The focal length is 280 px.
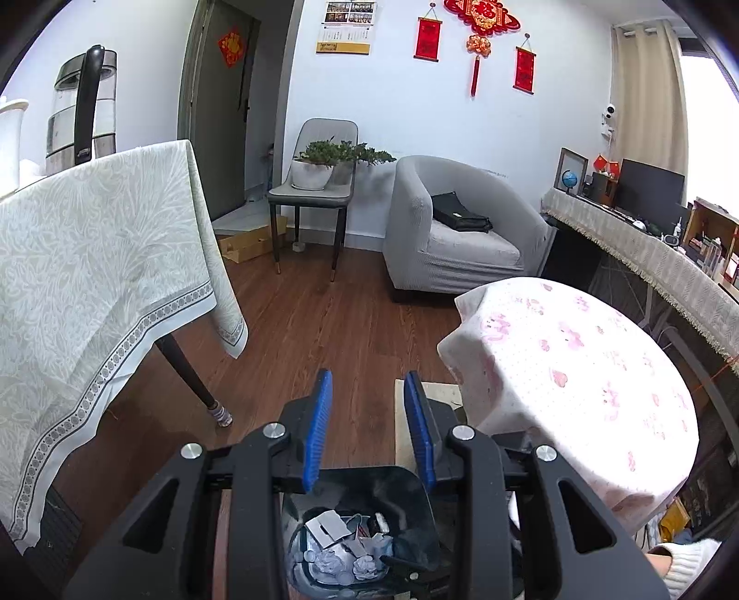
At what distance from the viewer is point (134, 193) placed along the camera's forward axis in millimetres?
245

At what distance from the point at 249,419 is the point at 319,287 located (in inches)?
30.49

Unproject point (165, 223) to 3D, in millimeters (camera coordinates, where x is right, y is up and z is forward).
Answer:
(-285, 117, 315)

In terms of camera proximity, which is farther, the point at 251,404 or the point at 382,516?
the point at 251,404

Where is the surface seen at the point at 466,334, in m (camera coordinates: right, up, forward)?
(0.131, -0.038, 0.358)

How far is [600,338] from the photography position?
1.177 feet

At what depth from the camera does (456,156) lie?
58.04 inches

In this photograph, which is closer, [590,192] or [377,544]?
[377,544]

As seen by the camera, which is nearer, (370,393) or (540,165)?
(370,393)

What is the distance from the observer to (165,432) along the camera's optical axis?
0.615 meters

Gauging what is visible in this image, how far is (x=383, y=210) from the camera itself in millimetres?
1706

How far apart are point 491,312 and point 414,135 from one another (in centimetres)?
146.1

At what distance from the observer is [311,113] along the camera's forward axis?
1392mm

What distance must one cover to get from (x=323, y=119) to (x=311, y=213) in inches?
24.10

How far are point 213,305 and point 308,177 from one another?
1041mm

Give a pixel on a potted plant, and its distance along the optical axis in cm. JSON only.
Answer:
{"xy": [323, 161], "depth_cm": 118.8}

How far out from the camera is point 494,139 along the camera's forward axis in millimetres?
1381

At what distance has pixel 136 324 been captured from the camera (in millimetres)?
299
